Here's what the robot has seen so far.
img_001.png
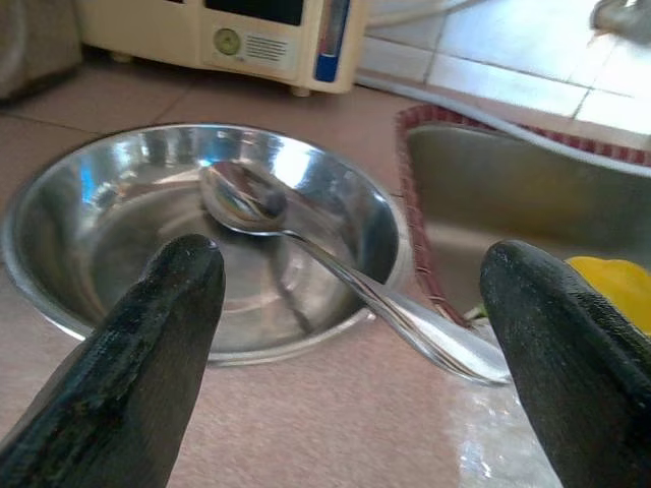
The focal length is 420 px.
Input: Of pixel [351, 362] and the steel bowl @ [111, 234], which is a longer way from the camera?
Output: steel bowl @ [111, 234]
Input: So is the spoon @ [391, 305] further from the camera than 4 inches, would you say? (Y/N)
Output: Y.
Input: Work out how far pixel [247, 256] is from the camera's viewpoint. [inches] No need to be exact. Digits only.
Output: 8
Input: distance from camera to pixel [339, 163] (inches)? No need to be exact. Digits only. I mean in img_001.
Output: 9
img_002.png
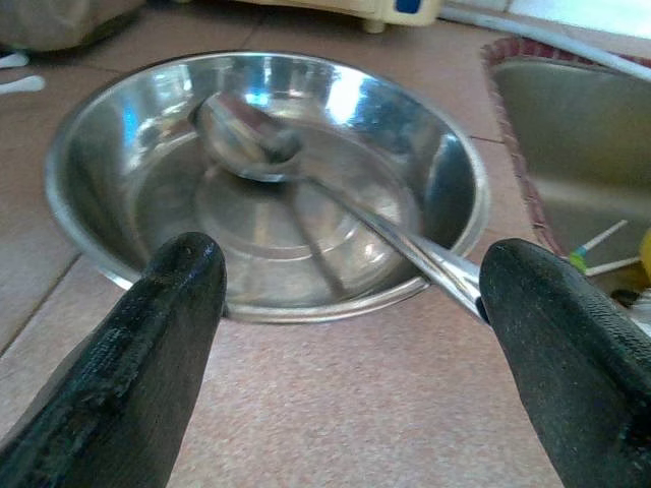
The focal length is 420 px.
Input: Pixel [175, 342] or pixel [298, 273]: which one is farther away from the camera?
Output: pixel [298, 273]
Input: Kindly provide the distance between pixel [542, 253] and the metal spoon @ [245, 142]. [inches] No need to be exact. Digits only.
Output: 6
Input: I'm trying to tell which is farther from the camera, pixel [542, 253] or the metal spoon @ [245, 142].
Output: metal spoon @ [245, 142]
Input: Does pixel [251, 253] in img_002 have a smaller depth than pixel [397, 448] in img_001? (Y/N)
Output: N.
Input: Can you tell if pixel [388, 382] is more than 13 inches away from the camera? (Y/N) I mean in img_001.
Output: N.
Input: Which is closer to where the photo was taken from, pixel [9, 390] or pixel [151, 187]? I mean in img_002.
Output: pixel [9, 390]
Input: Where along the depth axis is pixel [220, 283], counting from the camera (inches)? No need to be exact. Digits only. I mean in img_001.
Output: 4
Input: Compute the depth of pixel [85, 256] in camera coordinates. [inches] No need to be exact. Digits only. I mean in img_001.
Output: 7
